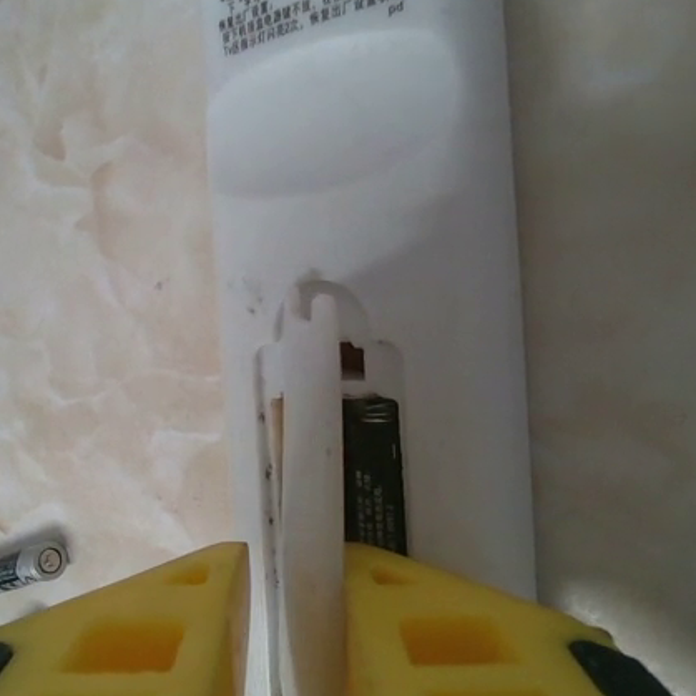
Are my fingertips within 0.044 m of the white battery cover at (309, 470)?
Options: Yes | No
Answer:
Yes
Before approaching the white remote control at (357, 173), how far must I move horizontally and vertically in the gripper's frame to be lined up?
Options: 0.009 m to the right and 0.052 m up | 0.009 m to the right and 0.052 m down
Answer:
0.009 m to the right and 0.052 m up
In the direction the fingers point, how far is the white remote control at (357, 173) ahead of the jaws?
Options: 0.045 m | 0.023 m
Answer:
0.023 m
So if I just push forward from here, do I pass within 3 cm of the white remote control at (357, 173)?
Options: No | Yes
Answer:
No
